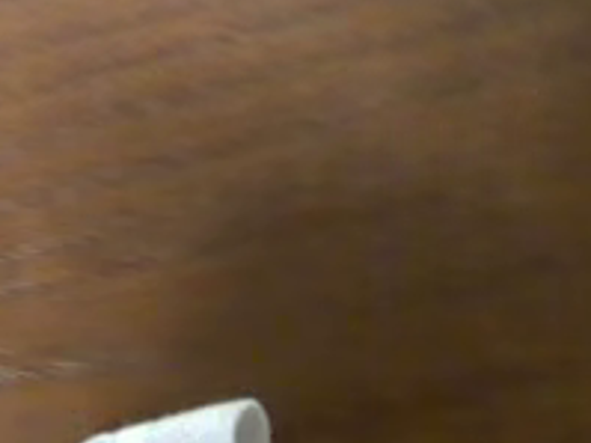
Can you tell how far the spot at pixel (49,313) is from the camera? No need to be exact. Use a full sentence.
Seen from the camera, the spot at pixel (49,313) lies at a depth of 104 millimetres.
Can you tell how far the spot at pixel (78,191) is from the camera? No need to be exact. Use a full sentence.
Seen from the camera, the spot at pixel (78,191) lies at a depth of 107 millimetres.
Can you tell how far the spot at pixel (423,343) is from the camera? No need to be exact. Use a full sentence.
Seen from the camera, the spot at pixel (423,343) lies at a depth of 101 millimetres.
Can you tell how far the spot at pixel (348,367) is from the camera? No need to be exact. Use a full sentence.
Seen from the camera, the spot at pixel (348,367) lies at a depth of 101 millimetres.
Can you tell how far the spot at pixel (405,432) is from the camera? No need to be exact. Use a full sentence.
Seen from the camera, the spot at pixel (405,432) lies at a depth of 100 millimetres.
